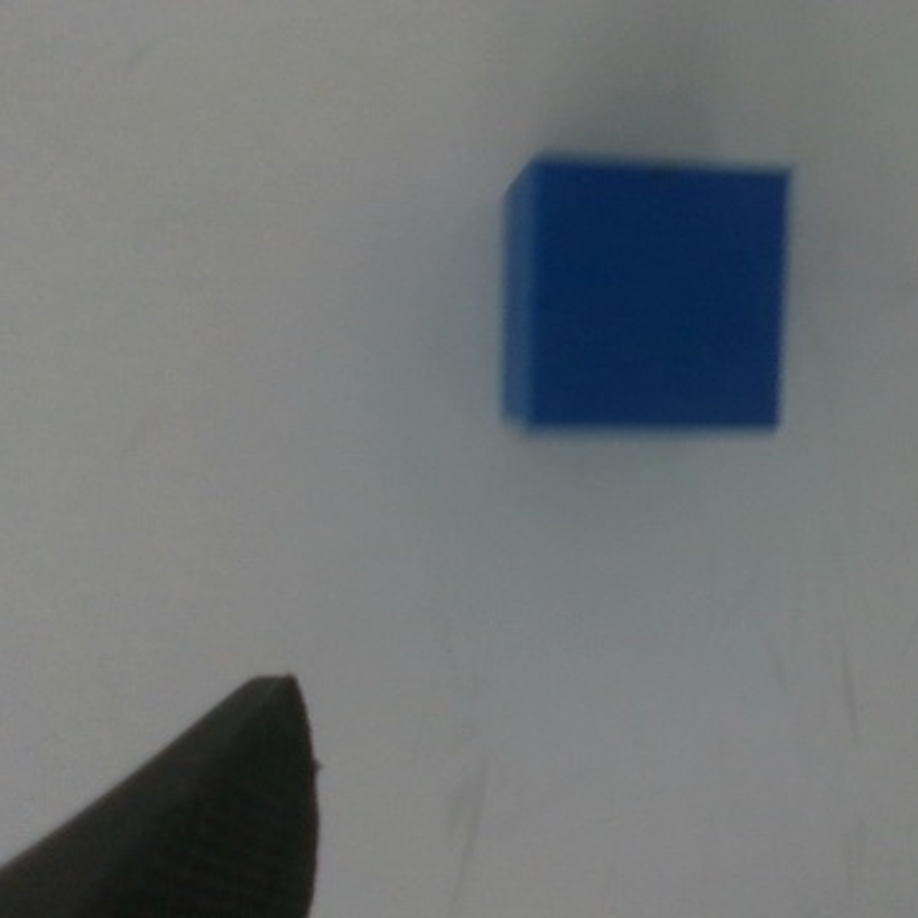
Along the approach direction, how far is the blue cube past the fingertips?
12.8 centimeters
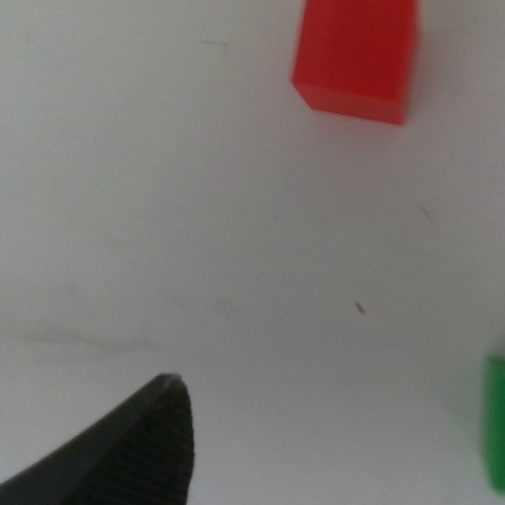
Along the approach direction, how far is the red cube past the fingertips?
17.6 centimeters
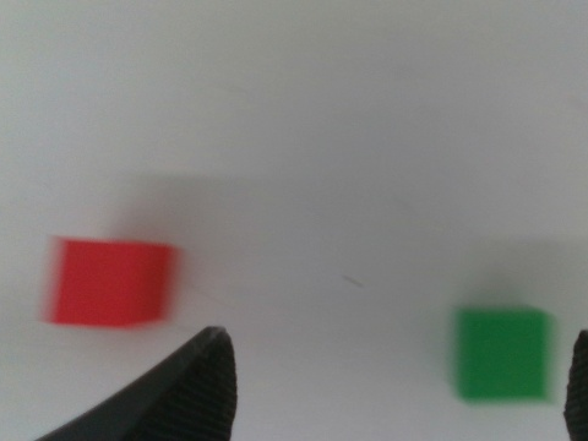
Along the approach direction, how far is the red cube past the fingertips?
15.7 centimeters
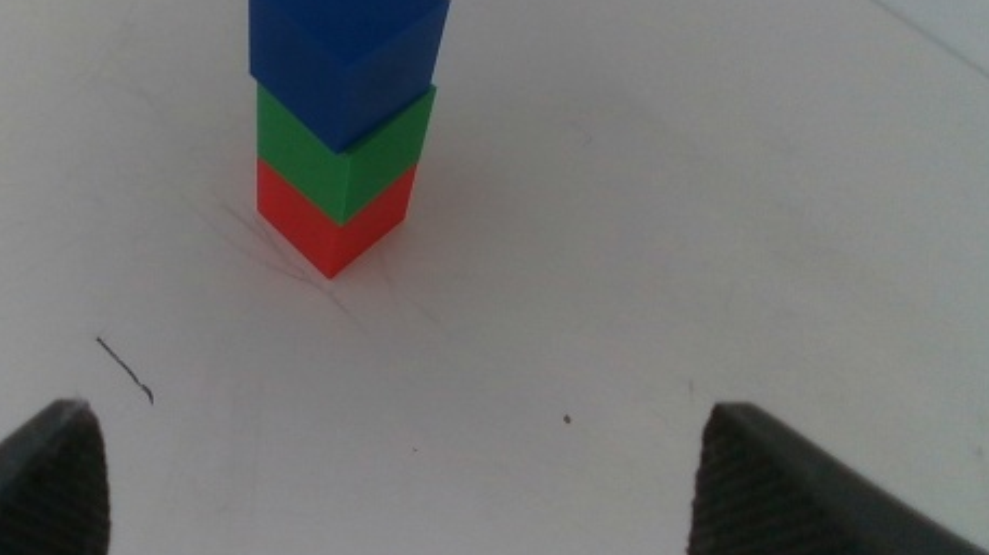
Along the approach direction, how far is the blue cube past the fingertips?
22.6 centimeters
